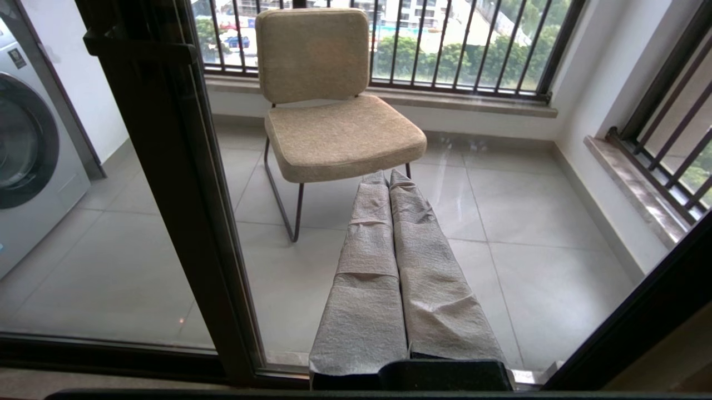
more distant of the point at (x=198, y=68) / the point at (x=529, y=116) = point at (x=529, y=116)
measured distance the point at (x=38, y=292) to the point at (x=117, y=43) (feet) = 4.6
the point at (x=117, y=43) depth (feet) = 1.2
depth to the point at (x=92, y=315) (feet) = 4.2
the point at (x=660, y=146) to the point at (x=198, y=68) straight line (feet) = 6.3
